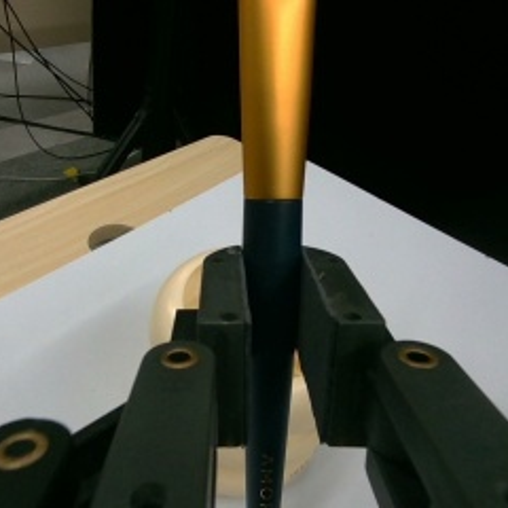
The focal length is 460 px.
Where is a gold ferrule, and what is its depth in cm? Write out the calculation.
Position in the image: (267, 77)
Opposite edges: (242, 99), (310, 99)
Apparent span = 310 − 242 = 68 px
True span ≈ 1.2 cm
Depth = focal length × true span / apparent span = 460 × 1.2 / 68 = 8.1 cm
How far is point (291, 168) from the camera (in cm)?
8.5
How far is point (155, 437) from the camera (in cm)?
5.2
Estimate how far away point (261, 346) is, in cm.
9.8
